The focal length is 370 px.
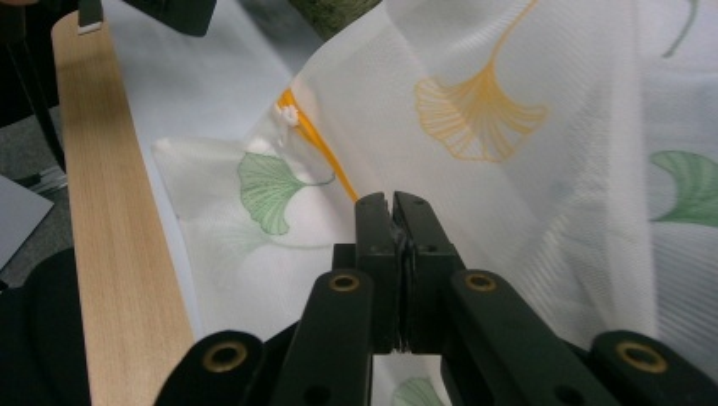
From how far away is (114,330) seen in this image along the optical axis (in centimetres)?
17.9

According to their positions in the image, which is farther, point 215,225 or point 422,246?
point 215,225

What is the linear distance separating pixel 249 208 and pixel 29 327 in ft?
0.675

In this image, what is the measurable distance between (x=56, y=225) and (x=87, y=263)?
1.059m

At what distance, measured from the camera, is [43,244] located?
0.981m

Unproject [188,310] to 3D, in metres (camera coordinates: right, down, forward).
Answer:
(-0.073, 0.047, 0.158)

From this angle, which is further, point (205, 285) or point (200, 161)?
point (200, 161)

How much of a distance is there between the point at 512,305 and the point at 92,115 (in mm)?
296

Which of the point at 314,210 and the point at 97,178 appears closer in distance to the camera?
the point at 314,210

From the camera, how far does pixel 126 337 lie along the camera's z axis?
176mm

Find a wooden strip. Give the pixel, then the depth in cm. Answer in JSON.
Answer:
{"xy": [109, 235], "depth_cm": 20.6}

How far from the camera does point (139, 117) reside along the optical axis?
0.227 meters

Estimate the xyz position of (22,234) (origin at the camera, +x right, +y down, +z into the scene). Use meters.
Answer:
(-0.903, 0.086, 0.984)

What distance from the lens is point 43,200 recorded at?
101.3cm

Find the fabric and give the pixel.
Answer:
[508,127]

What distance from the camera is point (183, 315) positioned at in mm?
178

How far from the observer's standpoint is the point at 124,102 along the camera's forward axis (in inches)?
10.19

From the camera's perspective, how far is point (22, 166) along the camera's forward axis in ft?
3.701
